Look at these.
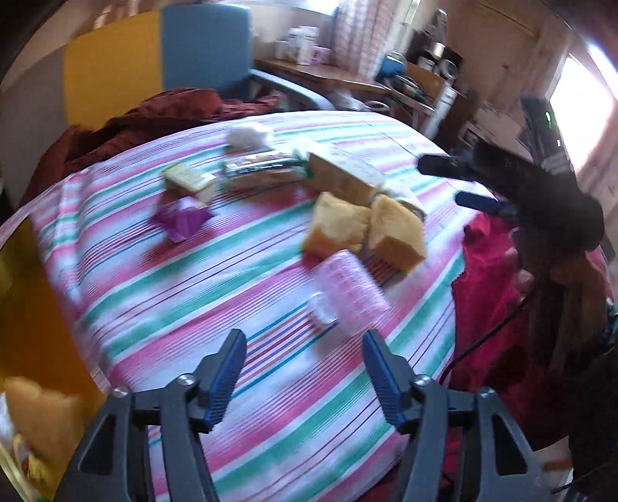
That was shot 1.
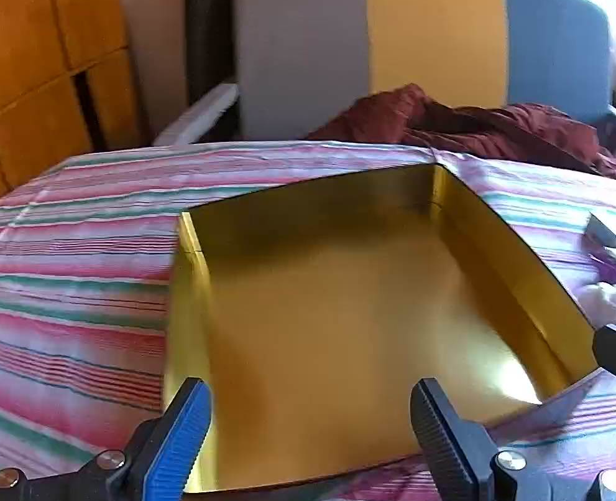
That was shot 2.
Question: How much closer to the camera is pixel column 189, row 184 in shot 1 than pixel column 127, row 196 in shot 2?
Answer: 0.291 meters.

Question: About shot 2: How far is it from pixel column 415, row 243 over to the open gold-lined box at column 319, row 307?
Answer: ~0.124 meters.

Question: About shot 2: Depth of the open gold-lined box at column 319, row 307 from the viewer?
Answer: ~0.315 meters.

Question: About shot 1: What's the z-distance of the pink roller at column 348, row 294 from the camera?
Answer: ~0.187 meters.

